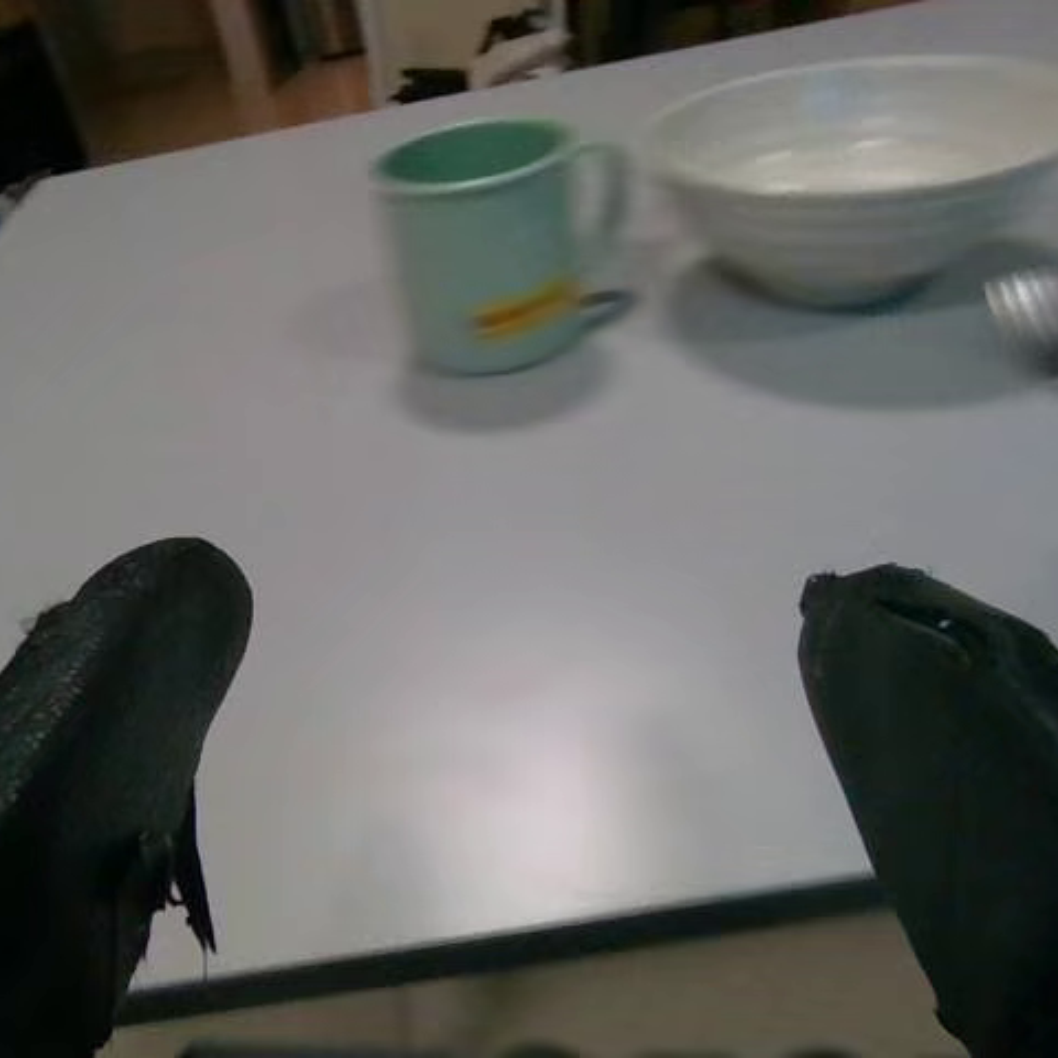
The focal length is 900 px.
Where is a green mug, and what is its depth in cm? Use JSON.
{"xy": [494, 263], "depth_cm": 34.7}
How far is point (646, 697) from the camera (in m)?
0.25
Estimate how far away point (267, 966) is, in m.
0.21
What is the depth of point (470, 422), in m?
0.36
